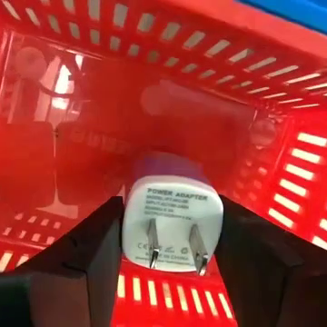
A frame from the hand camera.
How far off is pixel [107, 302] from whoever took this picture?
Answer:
It's about 0.079m away.
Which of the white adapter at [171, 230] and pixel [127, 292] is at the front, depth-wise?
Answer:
The white adapter at [171, 230], it seems.
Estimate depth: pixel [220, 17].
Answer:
Roughly 0.066m from the viewpoint.
